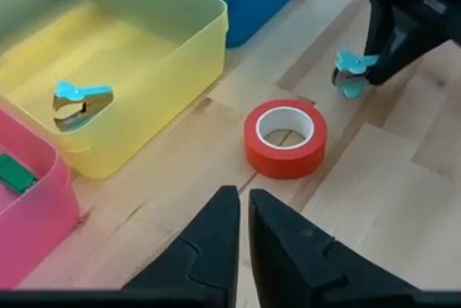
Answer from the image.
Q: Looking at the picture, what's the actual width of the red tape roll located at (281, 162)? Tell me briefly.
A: About 5.8 cm across.
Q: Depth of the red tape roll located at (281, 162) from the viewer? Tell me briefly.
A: Around 29.2 cm.
